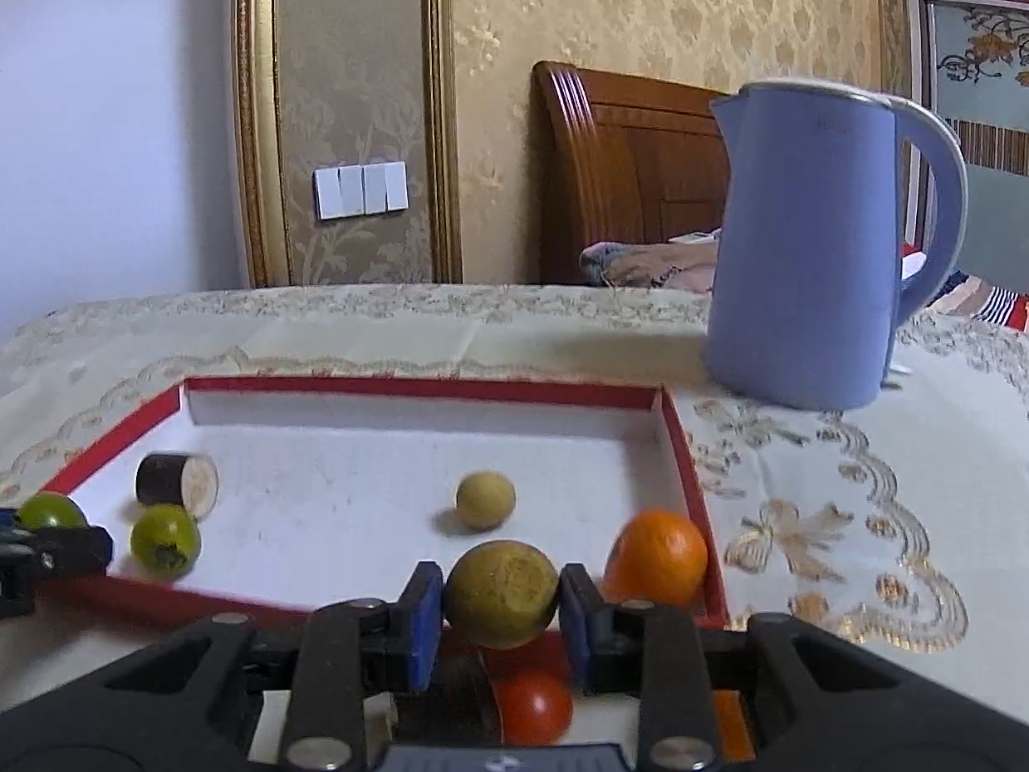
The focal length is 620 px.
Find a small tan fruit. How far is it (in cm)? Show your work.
Location: (486, 499)
Endpoints: (453, 501), (516, 501)
Span in pixels = 516 - 453 = 63 px
Actual span ≈ 2.9 cm
Distance = focal length × actual span / span in pixels = 620 × 2.9 / 63 = 28.5 cm
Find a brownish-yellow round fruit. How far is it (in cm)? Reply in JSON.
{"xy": [502, 593], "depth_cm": 13.4}
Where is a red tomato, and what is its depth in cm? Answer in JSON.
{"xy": [536, 705], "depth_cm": 17.5}
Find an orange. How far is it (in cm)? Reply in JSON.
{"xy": [656, 556], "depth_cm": 21.6}
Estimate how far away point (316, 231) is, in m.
1.03
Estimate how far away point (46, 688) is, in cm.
18.7
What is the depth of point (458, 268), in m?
1.21
